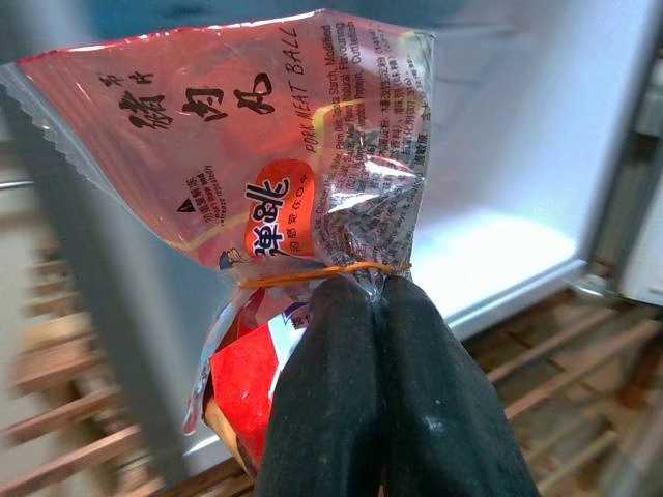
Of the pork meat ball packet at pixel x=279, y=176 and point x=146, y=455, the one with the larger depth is point x=146, y=455.
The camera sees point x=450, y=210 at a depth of 466 mm.
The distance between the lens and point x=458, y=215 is 458 mm.
